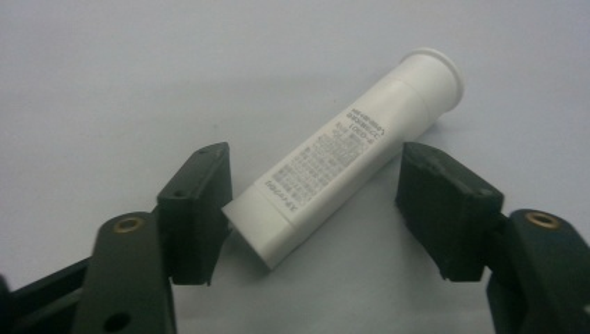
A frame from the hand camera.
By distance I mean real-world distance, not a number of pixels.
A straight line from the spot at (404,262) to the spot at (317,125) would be 5.8 centimetres long.
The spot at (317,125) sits 12.0 centimetres from the camera.
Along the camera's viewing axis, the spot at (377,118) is 9.3 centimetres out.
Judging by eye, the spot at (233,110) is 12.3 centimetres from the camera.
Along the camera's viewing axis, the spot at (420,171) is 7.9 centimetres out.
